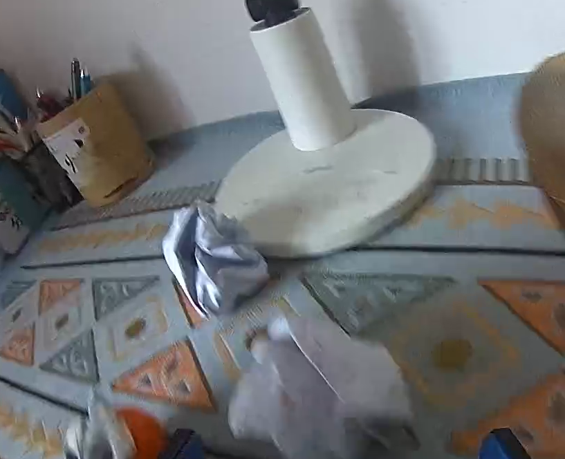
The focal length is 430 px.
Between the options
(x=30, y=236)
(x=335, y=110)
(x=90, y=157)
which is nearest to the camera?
(x=335, y=110)

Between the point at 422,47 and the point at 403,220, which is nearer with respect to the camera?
the point at 403,220

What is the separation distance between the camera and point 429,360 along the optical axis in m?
0.178

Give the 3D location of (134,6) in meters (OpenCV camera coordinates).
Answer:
(-0.155, -0.234, 0.376)

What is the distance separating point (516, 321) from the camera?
0.174 metres

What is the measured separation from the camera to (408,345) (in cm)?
18.8

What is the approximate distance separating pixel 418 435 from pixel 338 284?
0.328 ft

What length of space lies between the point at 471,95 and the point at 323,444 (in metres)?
0.298

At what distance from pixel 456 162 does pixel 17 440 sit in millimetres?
383

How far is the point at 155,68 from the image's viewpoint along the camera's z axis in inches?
16.75

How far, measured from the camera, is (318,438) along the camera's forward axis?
140 millimetres

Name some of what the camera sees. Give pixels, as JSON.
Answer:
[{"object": "white lamp", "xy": [328, 184]}, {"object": "brown bowl", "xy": [563, 157]}, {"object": "crumpled paper ball", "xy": [321, 385]}]

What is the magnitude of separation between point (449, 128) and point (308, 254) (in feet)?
0.505

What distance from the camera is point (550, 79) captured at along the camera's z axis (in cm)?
21.1

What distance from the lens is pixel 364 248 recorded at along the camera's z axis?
0.247 m

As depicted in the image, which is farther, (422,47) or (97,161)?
(97,161)

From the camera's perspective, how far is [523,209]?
0.222m

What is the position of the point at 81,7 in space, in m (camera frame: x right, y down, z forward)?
(-0.224, -0.253, 0.387)
